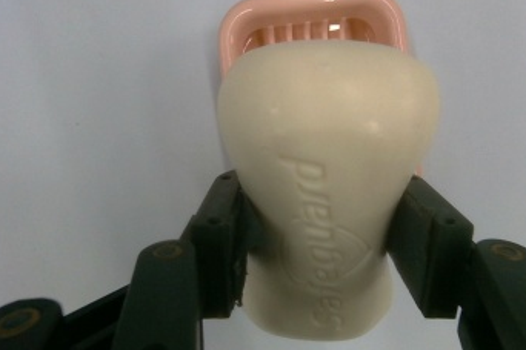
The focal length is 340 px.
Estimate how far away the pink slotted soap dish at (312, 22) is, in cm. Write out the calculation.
Physical size ≈ 8.9 cm
Edges: (219, 40), (402, 16)
Size in pixels = sqrt((402 - 219)^2 + (40 - 16)^2) = 185 px
Distance from the camera = focal length * physical size / size in pixels = 340 * 8.9 / 185 = 16.4 cm
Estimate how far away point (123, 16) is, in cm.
16.4
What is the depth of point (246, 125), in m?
0.08
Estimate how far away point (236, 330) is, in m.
0.19
